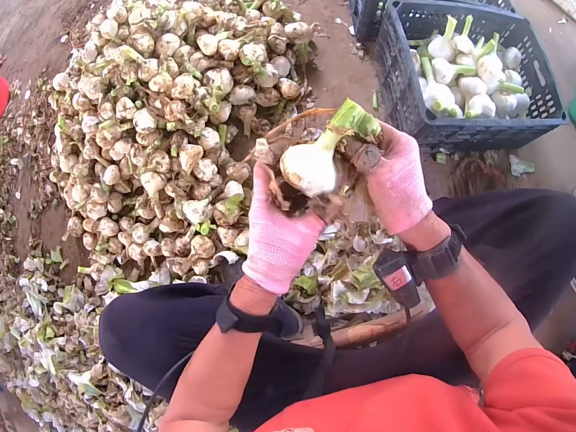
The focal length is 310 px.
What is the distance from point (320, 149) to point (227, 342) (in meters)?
0.214

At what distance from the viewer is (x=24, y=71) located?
825 millimetres

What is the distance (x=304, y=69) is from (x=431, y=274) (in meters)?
0.610

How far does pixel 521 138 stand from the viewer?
598mm

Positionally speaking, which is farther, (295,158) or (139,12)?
(139,12)

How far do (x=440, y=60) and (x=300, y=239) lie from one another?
0.516 meters

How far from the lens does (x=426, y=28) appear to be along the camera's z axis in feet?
1.933

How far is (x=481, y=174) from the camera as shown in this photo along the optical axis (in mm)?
678

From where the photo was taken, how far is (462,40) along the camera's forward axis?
1.628 feet

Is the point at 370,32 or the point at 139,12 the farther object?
the point at 370,32

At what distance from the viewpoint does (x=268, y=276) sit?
0.291m

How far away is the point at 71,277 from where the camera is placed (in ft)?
2.408

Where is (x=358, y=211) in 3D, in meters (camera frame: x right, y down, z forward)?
(0.074, -0.003, 0.318)

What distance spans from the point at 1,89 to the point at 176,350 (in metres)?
1.260

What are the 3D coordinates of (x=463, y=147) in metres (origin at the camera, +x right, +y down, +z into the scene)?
(0.460, -0.160, 0.684)

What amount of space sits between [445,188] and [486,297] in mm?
489

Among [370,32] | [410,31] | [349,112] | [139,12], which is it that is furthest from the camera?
[370,32]

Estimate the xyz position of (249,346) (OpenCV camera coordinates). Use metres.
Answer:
(-0.038, 0.140, 0.304)

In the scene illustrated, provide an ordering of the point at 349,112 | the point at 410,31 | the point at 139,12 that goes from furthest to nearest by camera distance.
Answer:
the point at 410,31 → the point at 139,12 → the point at 349,112

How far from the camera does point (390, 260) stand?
302 millimetres

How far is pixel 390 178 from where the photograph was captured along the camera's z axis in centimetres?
27.8

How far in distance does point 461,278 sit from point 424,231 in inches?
2.75
